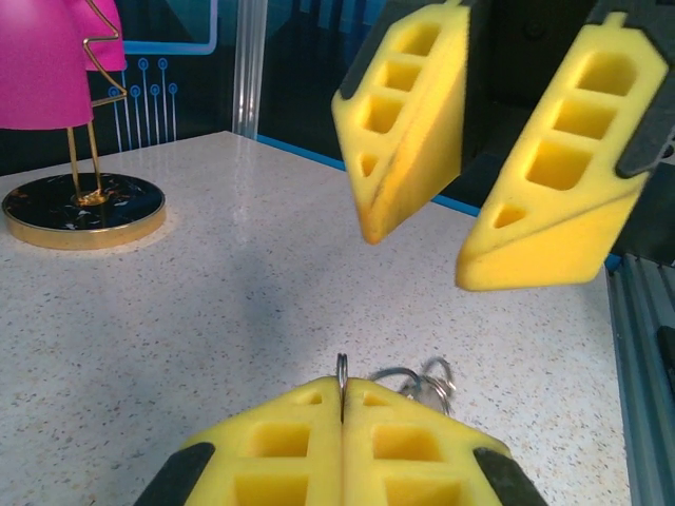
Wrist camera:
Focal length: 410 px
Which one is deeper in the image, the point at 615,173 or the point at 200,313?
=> The point at 200,313.
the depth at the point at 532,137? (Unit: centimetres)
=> About 8.9 centimeters.
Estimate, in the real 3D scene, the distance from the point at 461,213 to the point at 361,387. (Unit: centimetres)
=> About 60.4 centimeters.
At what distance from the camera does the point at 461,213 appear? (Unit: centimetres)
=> About 65.0 centimeters.
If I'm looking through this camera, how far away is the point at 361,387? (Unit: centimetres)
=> About 8.4 centimeters.
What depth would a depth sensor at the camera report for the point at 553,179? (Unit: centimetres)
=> About 9.1 centimeters.
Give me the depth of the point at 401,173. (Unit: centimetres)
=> About 10.5 centimeters.
